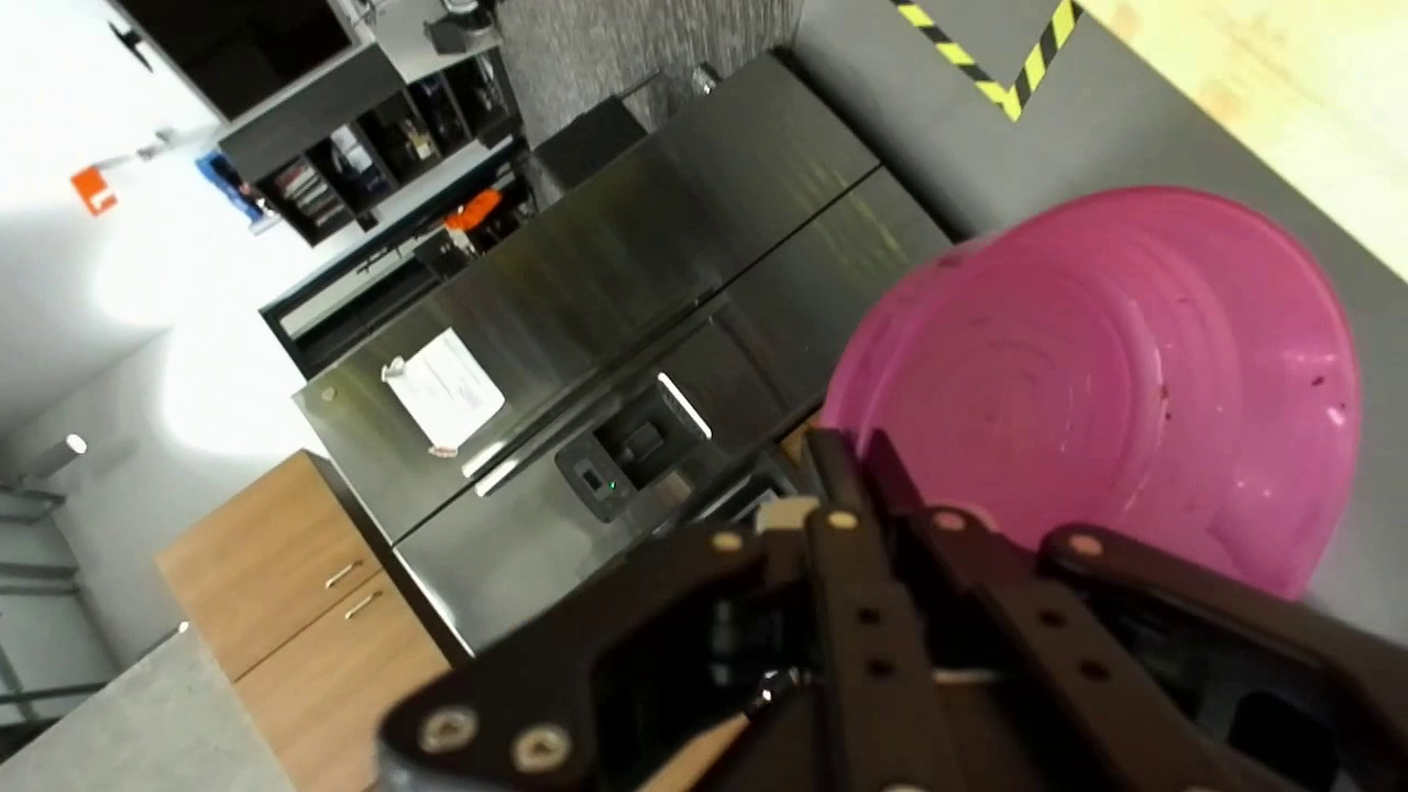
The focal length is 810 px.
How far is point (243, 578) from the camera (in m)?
2.296
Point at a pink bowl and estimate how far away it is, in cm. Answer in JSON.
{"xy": [1055, 374], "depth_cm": 19.8}
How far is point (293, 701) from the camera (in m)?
2.206
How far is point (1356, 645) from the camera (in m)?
0.098
